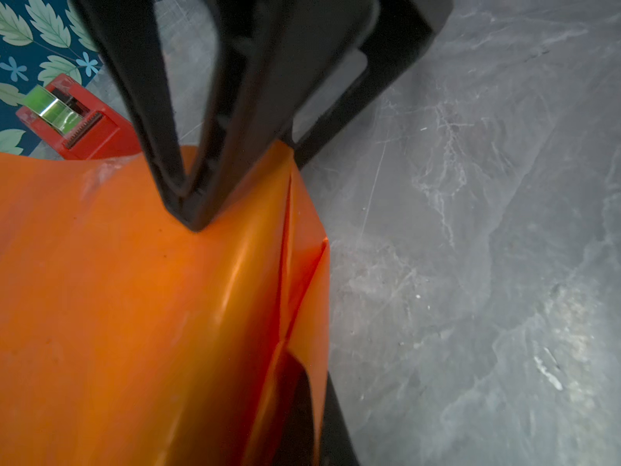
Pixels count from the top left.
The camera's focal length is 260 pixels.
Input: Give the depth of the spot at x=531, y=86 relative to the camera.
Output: About 15.9 centimetres.
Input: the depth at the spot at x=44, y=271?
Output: About 10.6 centimetres from the camera.
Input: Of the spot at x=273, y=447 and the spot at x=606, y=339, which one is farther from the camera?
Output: That's the spot at x=606, y=339.
